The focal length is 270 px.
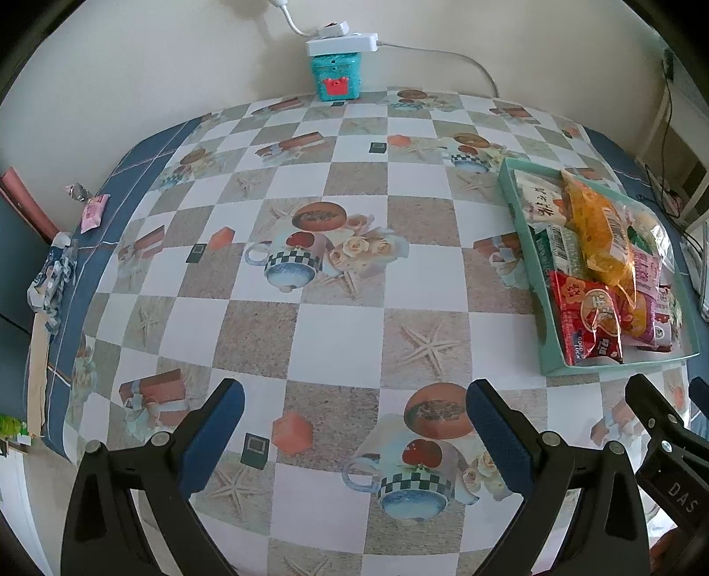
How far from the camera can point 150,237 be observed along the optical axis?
0.282 meters

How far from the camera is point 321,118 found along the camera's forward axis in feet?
1.213

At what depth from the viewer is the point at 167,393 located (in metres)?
0.185

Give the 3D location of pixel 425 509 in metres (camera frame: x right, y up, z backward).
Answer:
(0.048, -0.148, -0.134)

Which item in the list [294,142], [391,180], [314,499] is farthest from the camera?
[294,142]

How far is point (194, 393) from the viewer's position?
0.185 m

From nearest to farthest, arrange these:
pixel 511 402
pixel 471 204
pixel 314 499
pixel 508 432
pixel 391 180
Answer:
1. pixel 508 432
2. pixel 314 499
3. pixel 511 402
4. pixel 471 204
5. pixel 391 180

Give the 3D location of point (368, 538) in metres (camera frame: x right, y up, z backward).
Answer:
(0.010, -0.169, -0.126)

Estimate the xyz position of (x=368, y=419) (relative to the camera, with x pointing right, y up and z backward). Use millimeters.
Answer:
(9, -89, -170)

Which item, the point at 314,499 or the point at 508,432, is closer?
the point at 508,432

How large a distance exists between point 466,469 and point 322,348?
138mm

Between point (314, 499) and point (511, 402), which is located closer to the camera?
point (314, 499)

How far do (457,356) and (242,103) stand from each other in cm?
61.6

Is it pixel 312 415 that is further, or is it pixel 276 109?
pixel 276 109

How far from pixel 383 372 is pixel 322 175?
8.84 inches

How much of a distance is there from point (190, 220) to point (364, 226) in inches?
8.46

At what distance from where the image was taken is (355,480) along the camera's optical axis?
149 millimetres

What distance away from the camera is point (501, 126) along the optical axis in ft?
1.119

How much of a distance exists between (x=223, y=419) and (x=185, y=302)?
0.623ft

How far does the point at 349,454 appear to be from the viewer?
15.9cm

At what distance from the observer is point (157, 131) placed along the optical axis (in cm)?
48.3

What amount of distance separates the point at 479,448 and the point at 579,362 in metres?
0.097

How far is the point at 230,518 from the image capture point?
13.3 centimetres
